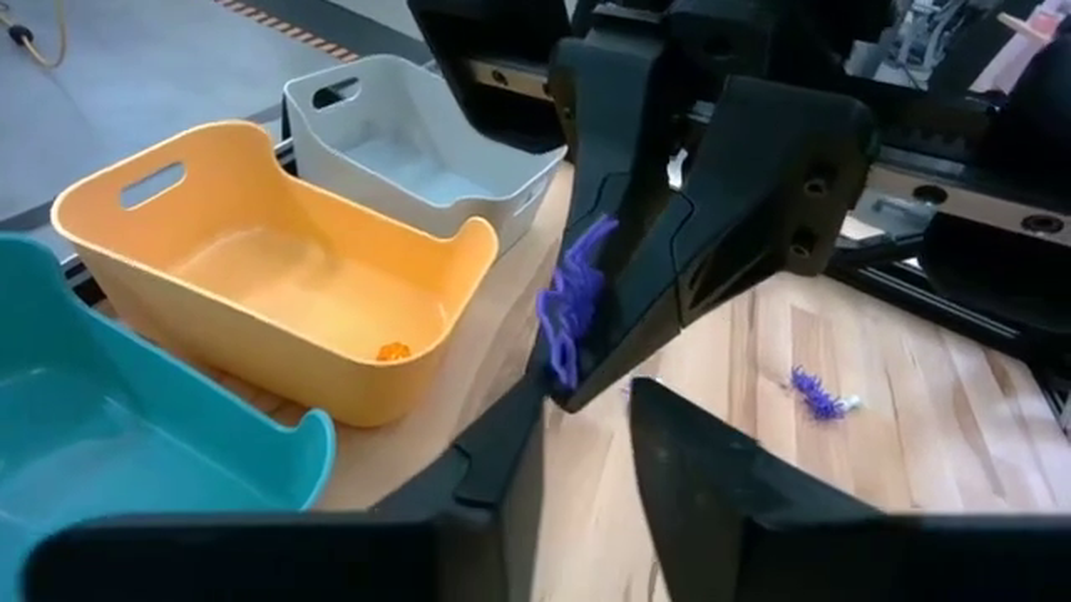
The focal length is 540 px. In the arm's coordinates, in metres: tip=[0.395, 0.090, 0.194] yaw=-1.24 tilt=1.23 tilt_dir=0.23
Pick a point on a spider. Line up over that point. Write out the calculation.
Spider: pixel (574, 310)
Where the gripper would land: (588, 403)
Offset right in the picture ≈ -0.006 m
Offset up in the picture ≈ 0.017 m
Picture right, in the arm's axes = (cos(yaw), sin(yaw)) = (cos(-1.24), sin(-1.24)) = (0.325, -0.946)
Picture up, in the arm's axes = (-sin(yaw), cos(yaw)) = (0.946, 0.325)
Move = offset right × picture right + offset up × picture up = -0.006 × (0.325, -0.946) + 0.017 × (0.946, 0.325) = (0.014, 0.011) m
Goal = tip + move = (0.395, 0.090) + (0.014, 0.011) = (0.409, 0.101) m
Distance to move = √(0.014² + 0.011²) = 0.018 m
Lined up before moving (within 0.02 m)? 0.018 < 0.02, so yes
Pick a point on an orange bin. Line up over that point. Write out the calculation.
Orange bin: pixel (251, 251)
Where the gripper would land: (588, 403)
Offset right in the picture ≈ -0.167 m
Offset up in the picture ≈ 0.237 m
Picture right, in the arm's axes = (cos(yaw), sin(yaw)) = (cos(-1.24), sin(-1.24)) = (0.325, -0.946)
Picture up, in the arm's axes = (-sin(yaw), cos(yaw)) = (0.946, 0.325)
Move = offset right × picture right + offset up × picture up = -0.167 × (0.325, -0.946) + 0.237 × (0.946, 0.325) = (0.170, 0.235) m
Goal = tip + move = (0.395, 0.090) + (0.170, 0.235) = (0.565, 0.325) m
Distance to move = √(0.170² + 0.235²) = 0.290 m
Lined up before moving (within 0.02 m)? 0.290 ≥ 0.02, so no
